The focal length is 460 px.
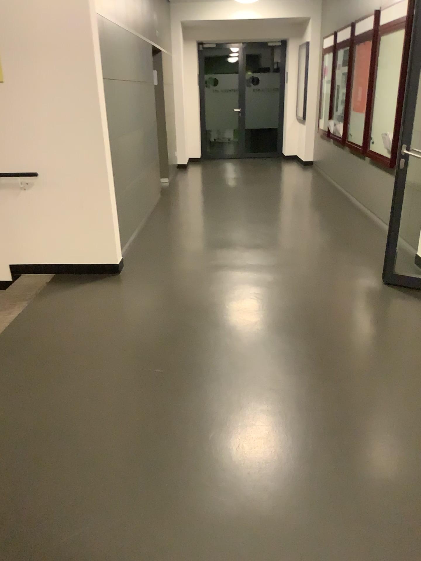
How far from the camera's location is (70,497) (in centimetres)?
182

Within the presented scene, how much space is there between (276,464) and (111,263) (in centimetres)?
261

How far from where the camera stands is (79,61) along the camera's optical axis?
3486 millimetres

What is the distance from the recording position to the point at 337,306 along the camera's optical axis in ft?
11.0

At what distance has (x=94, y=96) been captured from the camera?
3.57 m

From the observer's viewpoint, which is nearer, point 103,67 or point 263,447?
point 263,447

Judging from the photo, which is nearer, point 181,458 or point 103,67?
point 181,458

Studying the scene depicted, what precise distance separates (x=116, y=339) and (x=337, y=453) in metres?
1.56

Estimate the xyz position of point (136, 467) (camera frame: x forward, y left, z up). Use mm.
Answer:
(1960, 311, -812)

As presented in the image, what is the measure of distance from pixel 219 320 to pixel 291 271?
42.2 inches

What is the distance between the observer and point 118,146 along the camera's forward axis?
441 cm

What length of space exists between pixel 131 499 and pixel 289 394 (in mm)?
974

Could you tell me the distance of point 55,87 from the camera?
3.56 m

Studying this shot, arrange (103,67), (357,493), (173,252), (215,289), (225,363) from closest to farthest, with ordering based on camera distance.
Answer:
1. (357,493)
2. (225,363)
3. (215,289)
4. (103,67)
5. (173,252)

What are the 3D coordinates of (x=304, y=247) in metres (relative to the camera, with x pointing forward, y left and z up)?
(4.57, -0.94, 0.26)

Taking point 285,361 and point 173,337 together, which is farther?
point 173,337

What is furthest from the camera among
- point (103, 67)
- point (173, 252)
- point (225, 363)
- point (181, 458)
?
point (173, 252)

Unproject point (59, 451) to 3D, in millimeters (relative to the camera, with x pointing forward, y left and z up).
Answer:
(2061, 667, -786)

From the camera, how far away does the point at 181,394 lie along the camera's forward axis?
2.44m

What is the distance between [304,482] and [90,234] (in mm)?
2820

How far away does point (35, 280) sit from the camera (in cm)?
397

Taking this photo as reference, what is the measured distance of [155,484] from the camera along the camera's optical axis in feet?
6.13

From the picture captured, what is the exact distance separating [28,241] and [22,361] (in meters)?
1.57
